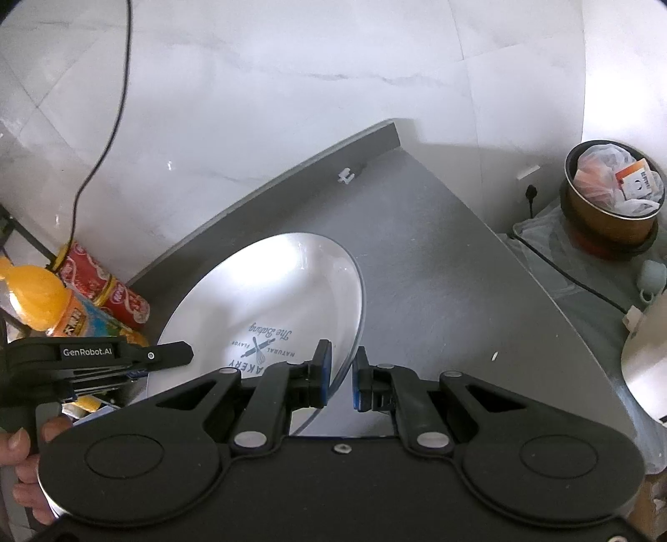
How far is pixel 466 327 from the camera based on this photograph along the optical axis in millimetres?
276

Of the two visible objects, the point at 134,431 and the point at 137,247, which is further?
the point at 137,247

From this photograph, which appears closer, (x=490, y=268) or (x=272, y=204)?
(x=490, y=268)

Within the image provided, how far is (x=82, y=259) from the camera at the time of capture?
0.370m

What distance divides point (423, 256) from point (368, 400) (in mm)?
263

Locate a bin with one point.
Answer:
[610,200]

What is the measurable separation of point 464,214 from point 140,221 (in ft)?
1.575

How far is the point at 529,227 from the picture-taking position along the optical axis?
57.8cm

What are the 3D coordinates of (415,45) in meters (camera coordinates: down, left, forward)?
(-0.351, -0.110, 0.365)

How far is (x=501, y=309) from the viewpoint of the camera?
271mm

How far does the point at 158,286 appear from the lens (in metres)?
0.493

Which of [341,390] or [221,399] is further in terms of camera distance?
[341,390]

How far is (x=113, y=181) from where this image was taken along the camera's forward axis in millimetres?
353

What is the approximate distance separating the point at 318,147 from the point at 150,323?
41.3 cm

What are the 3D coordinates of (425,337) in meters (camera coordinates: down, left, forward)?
(0.058, -0.080, 0.287)

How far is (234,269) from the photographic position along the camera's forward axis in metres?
0.222

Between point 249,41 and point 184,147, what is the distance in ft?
0.569

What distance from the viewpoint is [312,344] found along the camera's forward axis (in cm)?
17.4
